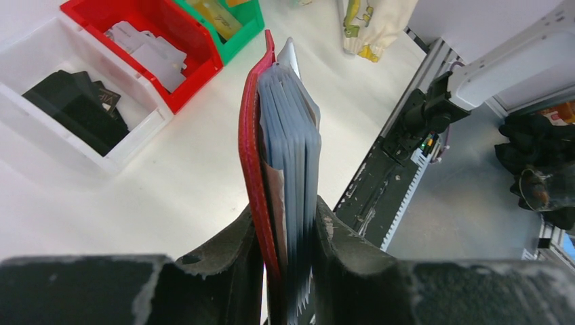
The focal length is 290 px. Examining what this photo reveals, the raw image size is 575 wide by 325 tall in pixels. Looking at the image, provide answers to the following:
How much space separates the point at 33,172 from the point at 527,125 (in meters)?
1.00

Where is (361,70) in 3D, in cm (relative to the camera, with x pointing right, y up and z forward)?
(15.2, 20.4, 63.9)

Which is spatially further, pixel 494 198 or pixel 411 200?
pixel 494 198

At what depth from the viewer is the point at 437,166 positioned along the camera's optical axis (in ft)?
2.15

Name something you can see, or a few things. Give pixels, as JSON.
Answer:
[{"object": "clear bin", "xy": [146, 125]}]

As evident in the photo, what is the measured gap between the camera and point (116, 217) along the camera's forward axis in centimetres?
40.0

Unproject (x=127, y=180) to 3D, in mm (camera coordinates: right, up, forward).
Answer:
(-235, -25, 416)

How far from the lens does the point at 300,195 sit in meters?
0.09

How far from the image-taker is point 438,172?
65.2cm

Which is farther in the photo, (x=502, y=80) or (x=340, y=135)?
(x=340, y=135)

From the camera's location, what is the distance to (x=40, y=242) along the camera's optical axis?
0.36 meters

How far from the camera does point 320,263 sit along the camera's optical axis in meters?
0.09

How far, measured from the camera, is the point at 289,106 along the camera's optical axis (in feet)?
0.29

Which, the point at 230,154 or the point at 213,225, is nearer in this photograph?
the point at 213,225

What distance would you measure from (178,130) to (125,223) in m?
0.16

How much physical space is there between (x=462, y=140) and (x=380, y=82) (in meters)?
0.26

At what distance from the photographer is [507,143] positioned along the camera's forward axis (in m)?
0.77
